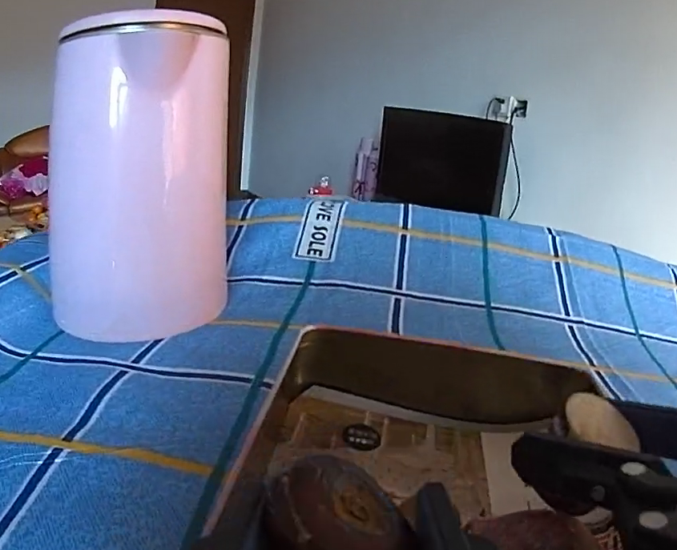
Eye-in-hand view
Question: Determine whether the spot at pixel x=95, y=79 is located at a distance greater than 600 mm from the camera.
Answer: no

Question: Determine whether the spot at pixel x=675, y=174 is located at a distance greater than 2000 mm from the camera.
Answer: no

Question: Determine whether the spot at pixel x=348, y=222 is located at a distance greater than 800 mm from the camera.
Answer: no

